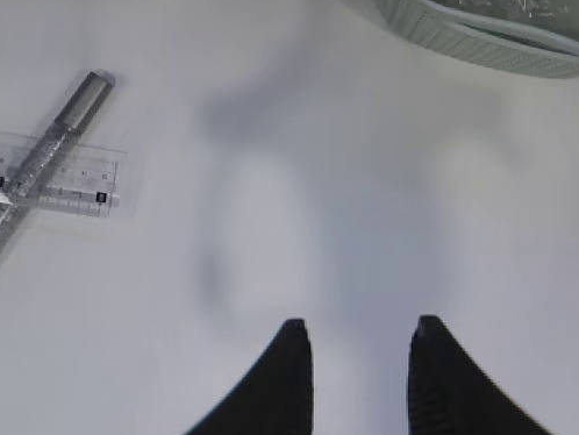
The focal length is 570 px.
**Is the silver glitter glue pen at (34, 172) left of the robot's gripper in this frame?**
Yes.

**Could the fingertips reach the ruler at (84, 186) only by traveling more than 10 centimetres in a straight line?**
Yes.

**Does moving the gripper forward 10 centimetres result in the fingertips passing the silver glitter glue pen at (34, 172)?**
No.

